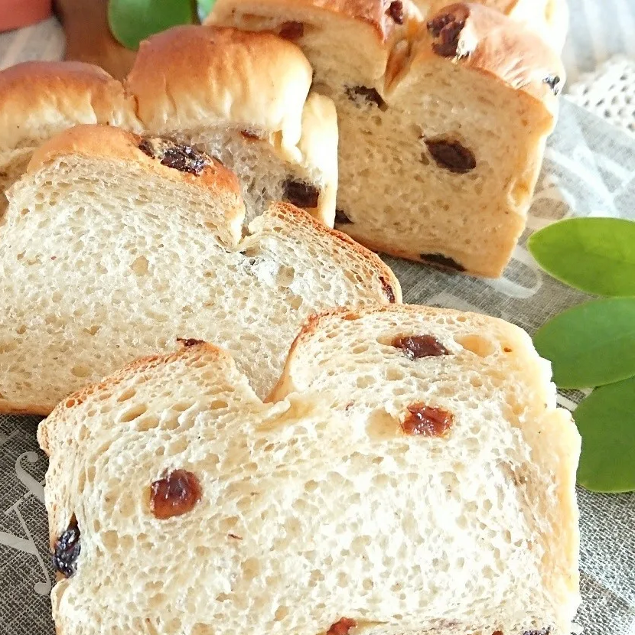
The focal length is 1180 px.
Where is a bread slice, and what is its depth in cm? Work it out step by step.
Position in the image: (310, 512)
Edges: (57, 566), (578, 451)
Apparent size = sqrt((578 - 57)**2 + (566 - 451)**2) = 534 px
Actual size ~ 11.7 cm
Distance from the camera = focal length * actual size / apparent size = 1180 * 11.7 / 534 = 25.9 cm
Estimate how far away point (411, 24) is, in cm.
32.1
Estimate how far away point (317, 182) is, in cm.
31.7
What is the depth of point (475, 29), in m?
0.311
